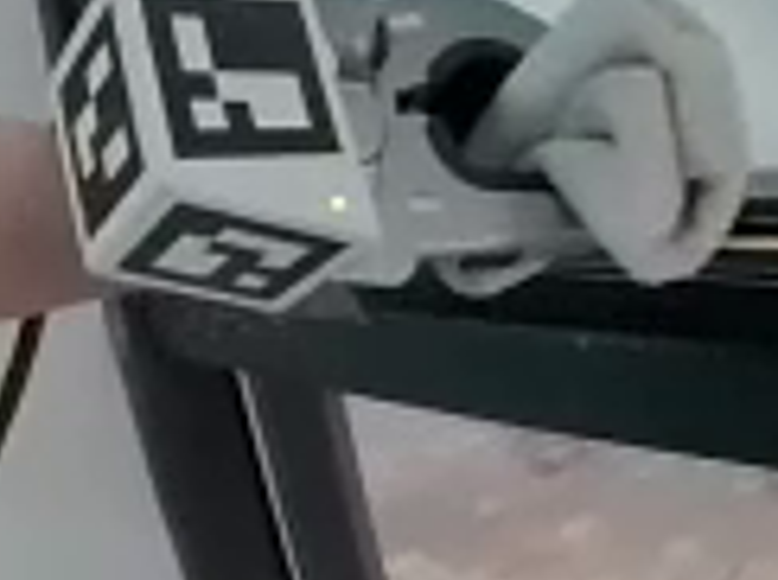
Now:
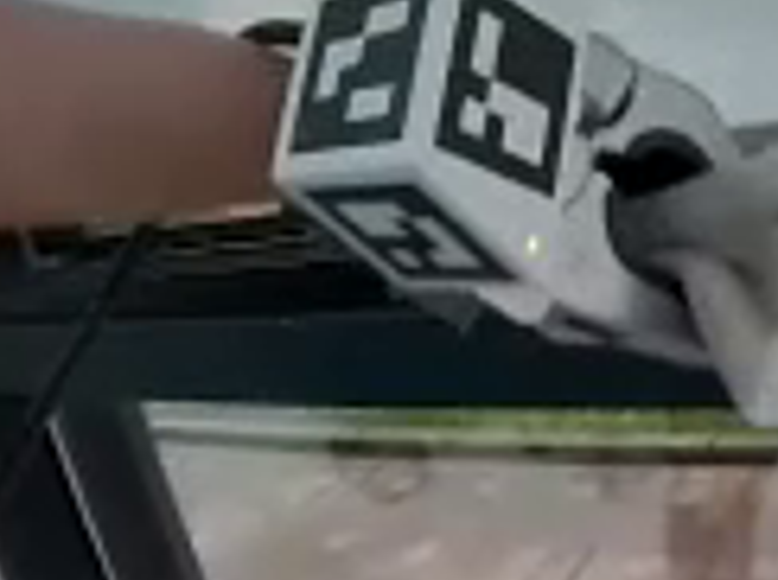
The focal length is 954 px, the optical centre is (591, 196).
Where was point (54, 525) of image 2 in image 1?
[249, 509]
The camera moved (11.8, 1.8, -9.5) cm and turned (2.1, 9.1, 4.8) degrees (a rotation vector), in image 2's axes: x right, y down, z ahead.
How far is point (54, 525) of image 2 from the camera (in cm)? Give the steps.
In image 1: (249, 509)
Lens distortion: too large to triangulate
Depth by eye ≈ 83.2 cm
